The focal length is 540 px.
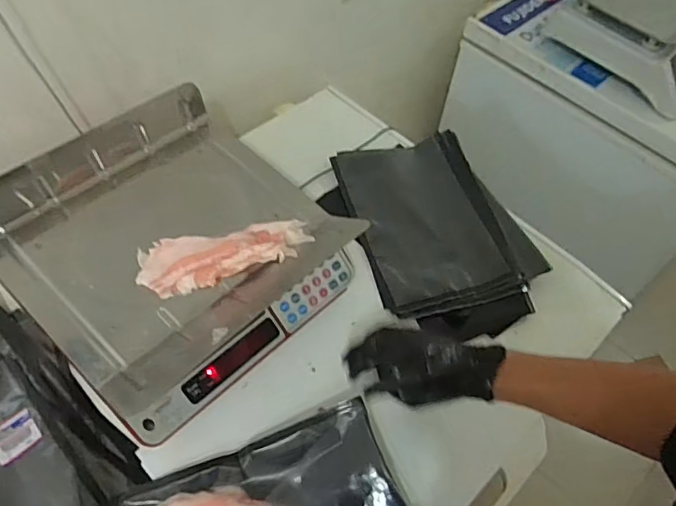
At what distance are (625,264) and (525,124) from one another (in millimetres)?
415

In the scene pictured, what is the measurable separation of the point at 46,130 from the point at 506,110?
40.03 inches

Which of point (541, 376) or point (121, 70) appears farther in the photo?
point (121, 70)

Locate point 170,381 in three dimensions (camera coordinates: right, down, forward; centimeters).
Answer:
(-18.9, 14.6, 59.6)

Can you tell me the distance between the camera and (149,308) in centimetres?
61.1

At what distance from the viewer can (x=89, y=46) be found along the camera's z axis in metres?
0.755

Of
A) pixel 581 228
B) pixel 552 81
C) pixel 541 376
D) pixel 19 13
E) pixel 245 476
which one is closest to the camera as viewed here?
pixel 541 376

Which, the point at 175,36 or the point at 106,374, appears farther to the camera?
the point at 175,36

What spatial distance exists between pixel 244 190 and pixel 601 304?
0.538 meters

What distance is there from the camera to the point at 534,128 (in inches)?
51.61

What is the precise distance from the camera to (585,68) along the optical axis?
1133mm

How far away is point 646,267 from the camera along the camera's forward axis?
1249 millimetres

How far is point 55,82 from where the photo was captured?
72.9cm

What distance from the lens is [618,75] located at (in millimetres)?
1078

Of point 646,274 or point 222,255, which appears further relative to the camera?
point 646,274

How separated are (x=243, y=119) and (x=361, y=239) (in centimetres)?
33.0

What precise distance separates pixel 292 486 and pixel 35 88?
0.576m

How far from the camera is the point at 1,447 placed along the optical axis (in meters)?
0.599

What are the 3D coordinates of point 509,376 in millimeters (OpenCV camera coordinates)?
(180, 130, 549)

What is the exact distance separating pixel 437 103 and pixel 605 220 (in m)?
0.519

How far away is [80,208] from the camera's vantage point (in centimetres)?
70.1

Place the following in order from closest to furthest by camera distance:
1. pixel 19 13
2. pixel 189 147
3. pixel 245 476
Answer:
pixel 245 476 < pixel 19 13 < pixel 189 147

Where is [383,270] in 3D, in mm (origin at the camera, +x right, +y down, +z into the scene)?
(67, 27, 790)
